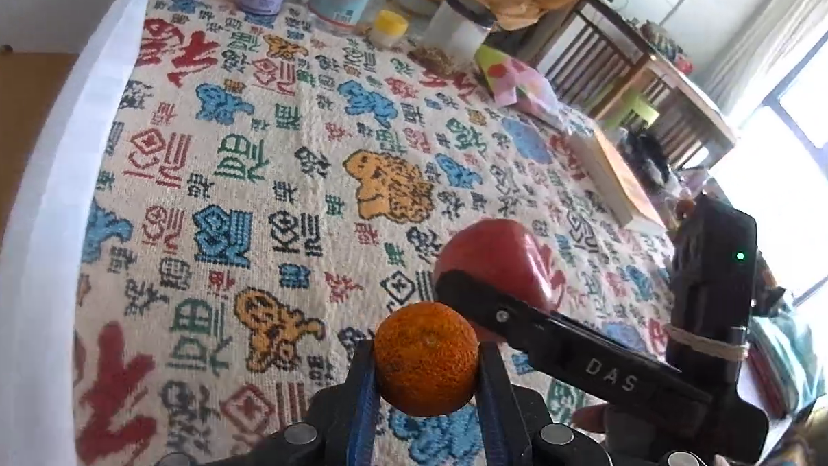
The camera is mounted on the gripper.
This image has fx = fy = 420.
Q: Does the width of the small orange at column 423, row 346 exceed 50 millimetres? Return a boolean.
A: False
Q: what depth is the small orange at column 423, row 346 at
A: From the lens, the small orange at column 423, row 346 is about 111 millimetres away.
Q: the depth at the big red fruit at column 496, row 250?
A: From the lens, the big red fruit at column 496, row 250 is about 234 millimetres away.
